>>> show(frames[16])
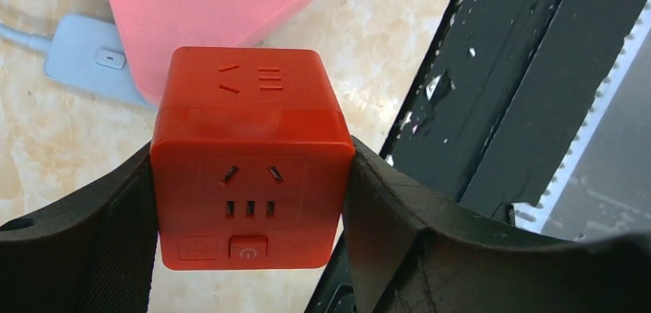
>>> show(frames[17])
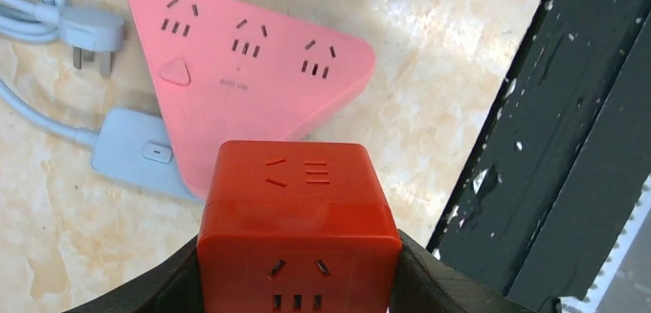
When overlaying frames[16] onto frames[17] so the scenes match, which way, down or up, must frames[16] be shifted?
down
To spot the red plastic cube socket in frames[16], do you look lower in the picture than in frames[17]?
no
